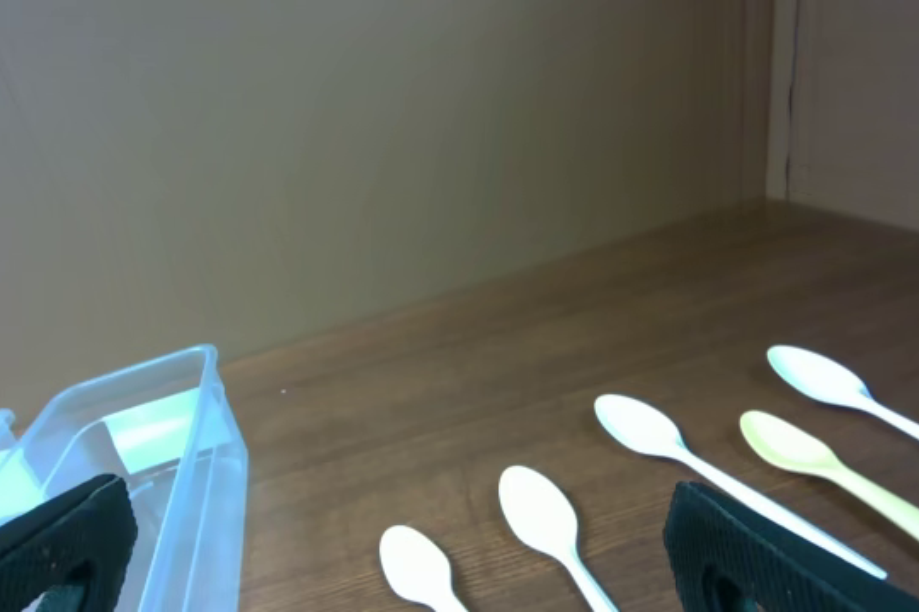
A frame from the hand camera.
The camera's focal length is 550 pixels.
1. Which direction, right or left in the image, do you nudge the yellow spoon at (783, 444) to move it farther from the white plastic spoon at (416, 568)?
right
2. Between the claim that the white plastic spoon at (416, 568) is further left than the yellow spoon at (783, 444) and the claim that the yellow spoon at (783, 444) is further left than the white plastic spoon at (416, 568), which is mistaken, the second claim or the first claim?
the second claim
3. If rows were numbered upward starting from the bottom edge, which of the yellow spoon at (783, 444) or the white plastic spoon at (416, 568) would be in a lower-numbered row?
the white plastic spoon
